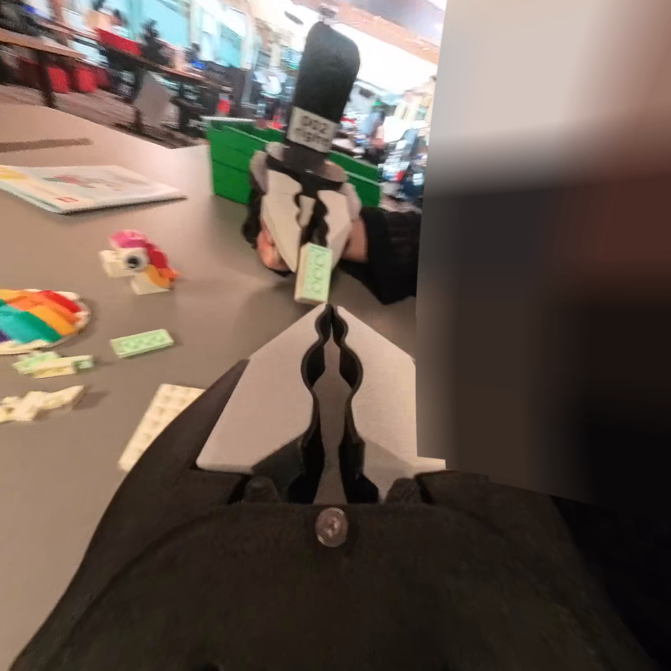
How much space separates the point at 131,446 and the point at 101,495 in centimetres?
2.3

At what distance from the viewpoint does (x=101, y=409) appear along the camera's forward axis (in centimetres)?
15.9

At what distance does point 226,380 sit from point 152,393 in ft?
0.397

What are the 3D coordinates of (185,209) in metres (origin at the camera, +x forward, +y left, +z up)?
(0.395, 0.211, 0.177)

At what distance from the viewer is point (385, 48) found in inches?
187.97

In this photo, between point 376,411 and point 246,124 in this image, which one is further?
point 246,124

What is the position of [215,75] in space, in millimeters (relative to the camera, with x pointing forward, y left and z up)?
(3842, 1638, 3551)

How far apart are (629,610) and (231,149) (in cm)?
59.9

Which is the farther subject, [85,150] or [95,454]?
[85,150]

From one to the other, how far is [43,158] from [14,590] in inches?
20.39

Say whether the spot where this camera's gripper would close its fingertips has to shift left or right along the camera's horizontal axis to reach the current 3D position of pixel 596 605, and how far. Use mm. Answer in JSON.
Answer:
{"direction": "right", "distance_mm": 41}

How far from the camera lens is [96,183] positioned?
1.186 feet

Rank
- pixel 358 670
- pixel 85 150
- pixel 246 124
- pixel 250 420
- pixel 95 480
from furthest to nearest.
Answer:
pixel 246 124
pixel 85 150
pixel 95 480
pixel 250 420
pixel 358 670

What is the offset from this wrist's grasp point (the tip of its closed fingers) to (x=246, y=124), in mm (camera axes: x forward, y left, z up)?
(385, 169, 388)

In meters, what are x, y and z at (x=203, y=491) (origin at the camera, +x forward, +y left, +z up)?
(0.059, 0.028, -0.033)

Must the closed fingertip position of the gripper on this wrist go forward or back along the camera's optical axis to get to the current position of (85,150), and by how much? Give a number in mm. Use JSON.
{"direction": "forward", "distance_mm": 296}

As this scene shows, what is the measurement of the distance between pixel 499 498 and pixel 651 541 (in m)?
0.184

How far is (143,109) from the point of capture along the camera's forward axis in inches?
133.35

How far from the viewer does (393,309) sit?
0.360m

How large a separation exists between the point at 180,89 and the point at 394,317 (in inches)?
207.69

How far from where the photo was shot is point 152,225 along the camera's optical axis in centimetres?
33.4

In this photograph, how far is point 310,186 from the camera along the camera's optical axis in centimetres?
24.3

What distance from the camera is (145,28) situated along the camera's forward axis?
3127 mm

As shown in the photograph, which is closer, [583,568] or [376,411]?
[583,568]

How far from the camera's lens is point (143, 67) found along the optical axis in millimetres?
3326

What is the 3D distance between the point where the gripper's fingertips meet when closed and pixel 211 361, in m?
0.112

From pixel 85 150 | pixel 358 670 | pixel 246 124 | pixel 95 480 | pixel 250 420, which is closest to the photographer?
pixel 358 670
